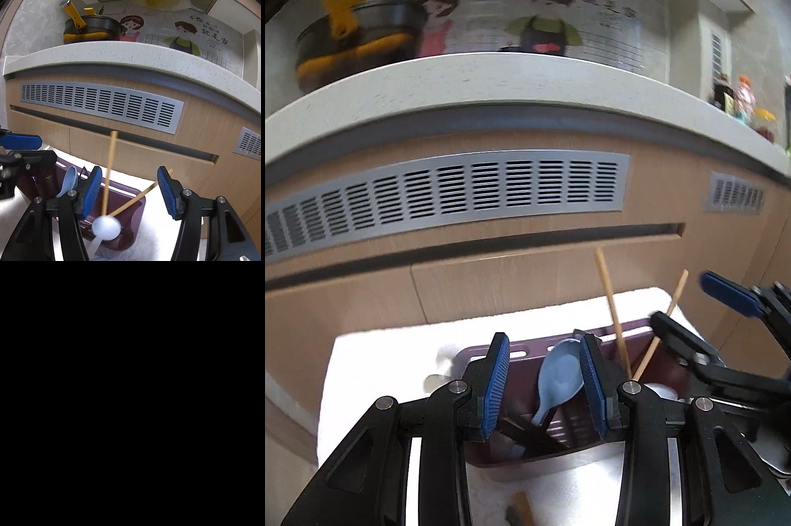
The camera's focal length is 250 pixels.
Query: How much distance separates the camera from the white cloth @ x=379, y=356? I need it in centimetres. Number only.
Result: 27.8
Query: The maroon slotted utensil basket @ x=525, y=348 — depth? I need it in centimetres. Number only.
Result: 18.2
Query: I need to know which is nearer the camera, the spot at pixel x=347, y=172 or the light blue spoon @ x=558, y=378.
Result: light blue spoon @ x=558, y=378
Query: I'd like to know which is nearer the camera: the spot at pixel x=633, y=291 or the spot at pixel x=655, y=424.
Result: spot at pixel x=655, y=424
Query: What is the distance between the camera and the spot at pixel x=522, y=416? I need it in centimetres. Number only.
Result: 19.4
Query: How far does the spot at pixel x=667, y=136 lie from the point of view of this shot? I need it in centimetres. Number only.
Result: 27.7
Query: What depth does the camera see the spot at pixel x=357, y=133 at? I need it in centimetres. Number only.
Result: 19.0
